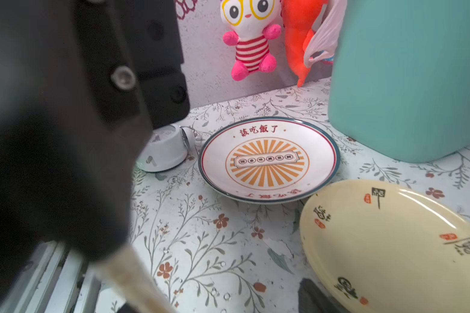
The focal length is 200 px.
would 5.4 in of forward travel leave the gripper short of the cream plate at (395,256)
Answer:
No
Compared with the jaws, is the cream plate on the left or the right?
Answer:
right
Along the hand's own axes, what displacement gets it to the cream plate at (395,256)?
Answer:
6.0 in to the right, 2.2 in down and 3.0 in forward
